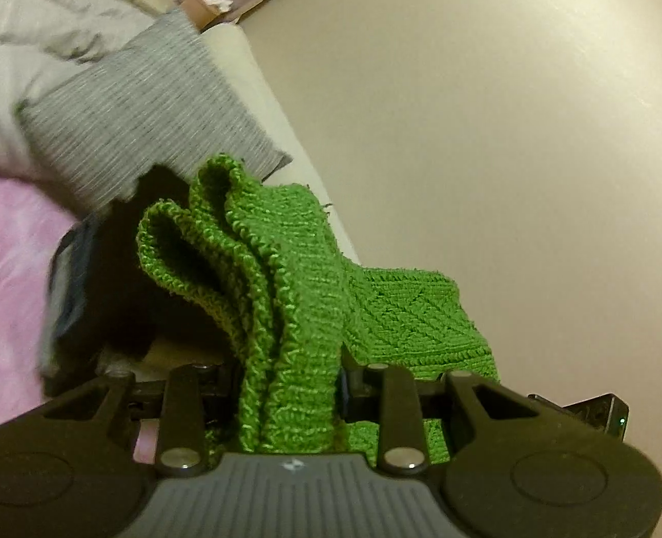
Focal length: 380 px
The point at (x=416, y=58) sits 34 in from the camera.
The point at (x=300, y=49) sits 40 in from the camera.
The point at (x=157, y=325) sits 13 in from the camera.
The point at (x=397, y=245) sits 32 in from the camera.
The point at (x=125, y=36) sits 26 in from the camera.
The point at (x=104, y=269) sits 14 in from the camera.
